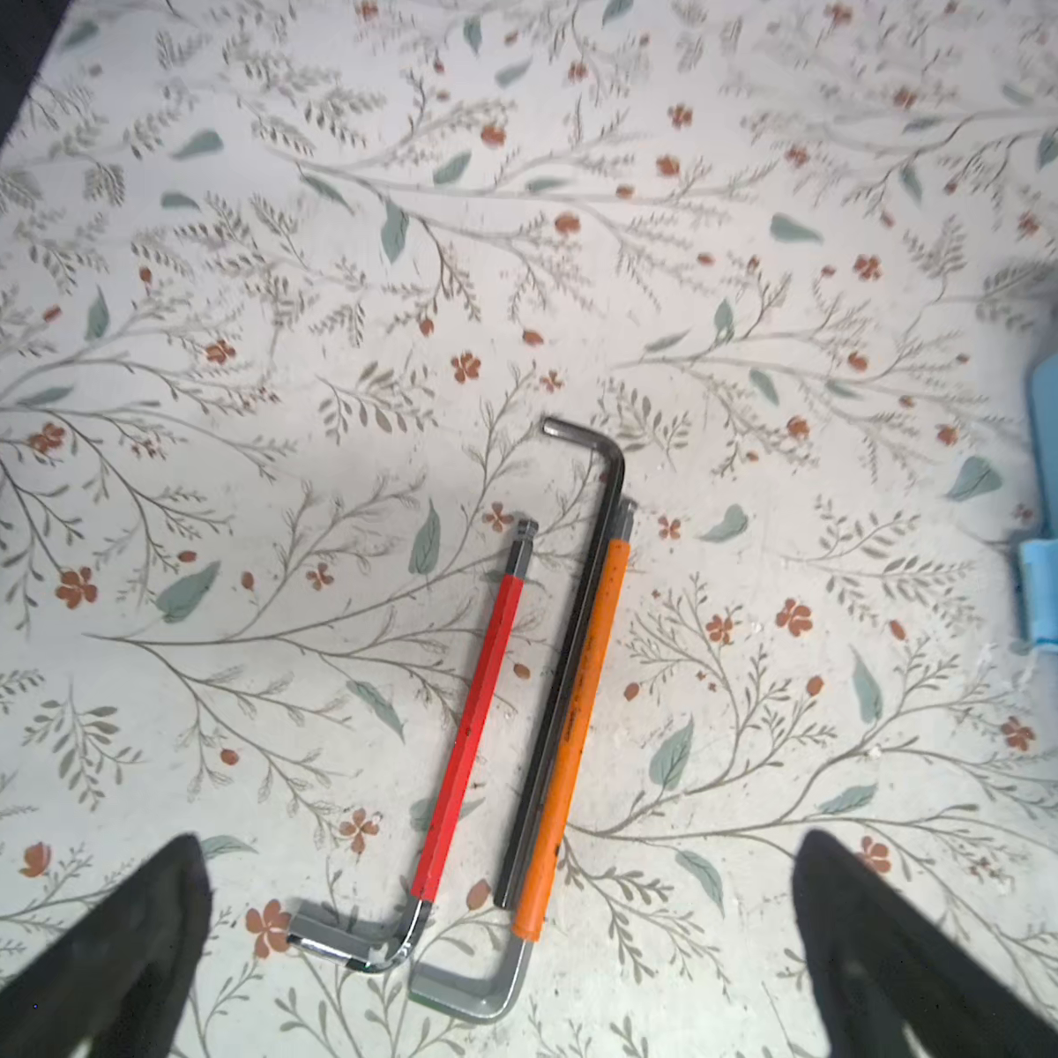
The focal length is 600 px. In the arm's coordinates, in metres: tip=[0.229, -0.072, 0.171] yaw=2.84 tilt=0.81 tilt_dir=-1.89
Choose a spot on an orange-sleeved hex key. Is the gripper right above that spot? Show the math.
Orange-sleeved hex key: pixel (476, 1001)
Spot straight below the gripper: (483, 800)
Gap right in the image: about -0.003 m
Gap up in the image: about -0.066 m
Image right, in the arm's axes = (cos(yaw), sin(yaw)) = (cos(2.84), sin(2.84)) = (-0.955, 0.297)
Image up, in the arm's axes = (-sin(yaw), cos(yaw)) = (-0.297, -0.955)
Move = gap right * image right + gap up * image up = -0.003 * (-0.955, 0.297) + (-0.066) * (-0.297, -0.955) = (0.022, 0.062) m
Goal = tip + move = (0.229, -0.072) + (0.022, 0.062) = (0.251, -0.010) m
Distance to move = sqrt(0.022^2 + 0.062^2) = 0.066 m
Lined up (within 0.02 m)? 0.066 >= 0.02, so no
